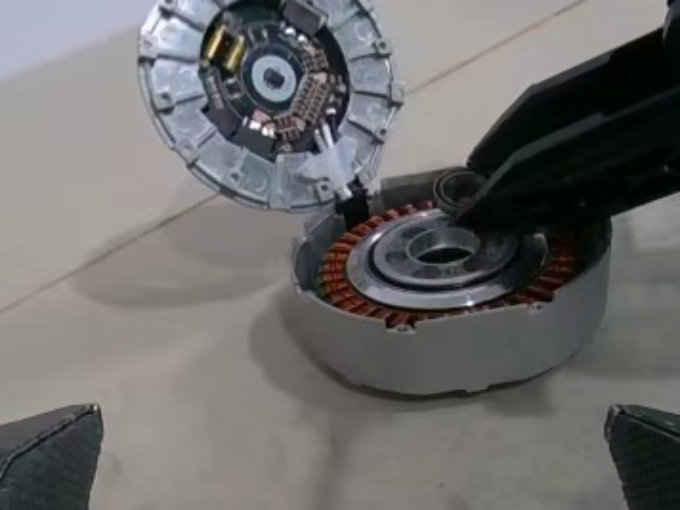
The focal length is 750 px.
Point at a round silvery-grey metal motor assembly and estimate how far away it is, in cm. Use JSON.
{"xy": [272, 88], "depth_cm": 23.3}
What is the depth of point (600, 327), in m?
0.24
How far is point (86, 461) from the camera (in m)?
0.10
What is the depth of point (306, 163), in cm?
24.5
